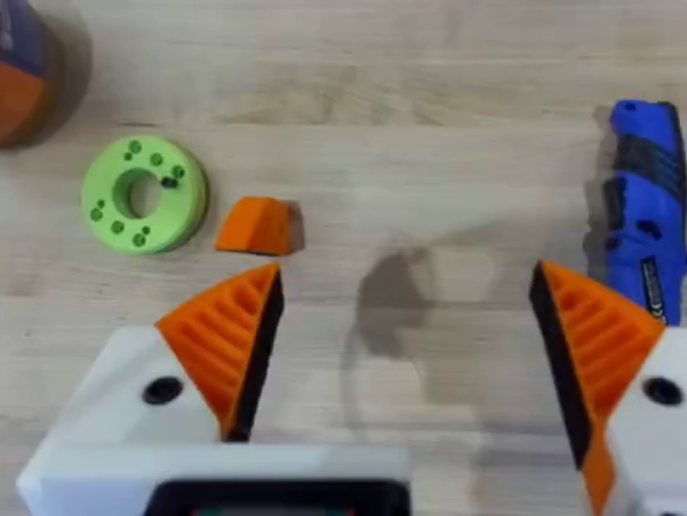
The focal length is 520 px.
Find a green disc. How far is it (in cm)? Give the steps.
Location: (140, 156)
Edges: (82, 194), (206, 194)
Apparent span = 206 − 82 = 124 px
True span ≈ 9.1 cm
Distance = focal length × true span / apparent span = 520 × 9.1 / 124 = 38.2 cm
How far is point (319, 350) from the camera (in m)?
0.39
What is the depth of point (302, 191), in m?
0.40
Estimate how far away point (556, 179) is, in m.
0.39
